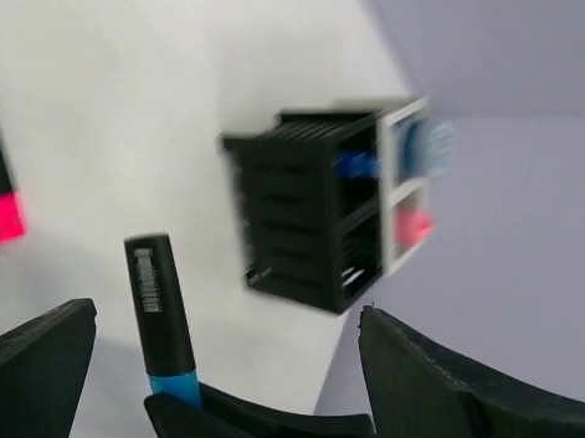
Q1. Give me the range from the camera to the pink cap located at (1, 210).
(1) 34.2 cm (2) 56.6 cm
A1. (1)

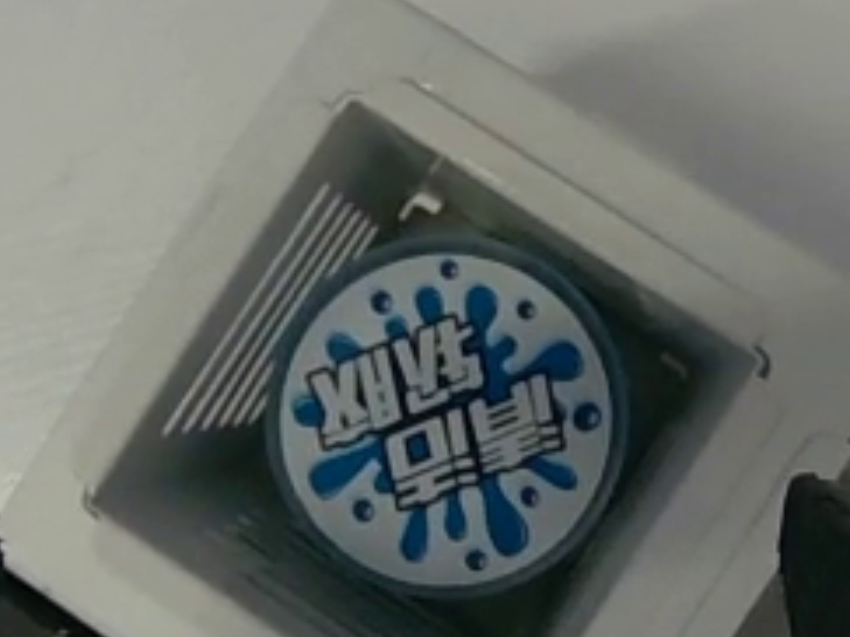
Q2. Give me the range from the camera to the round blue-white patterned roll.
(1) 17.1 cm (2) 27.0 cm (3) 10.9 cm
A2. (1)

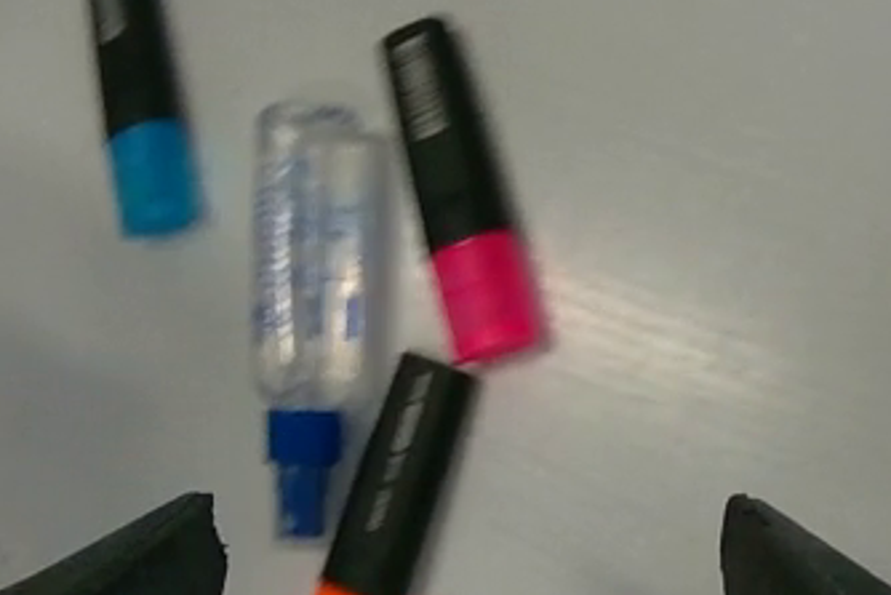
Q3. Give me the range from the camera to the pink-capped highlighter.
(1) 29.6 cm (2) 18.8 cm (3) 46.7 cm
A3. (1)

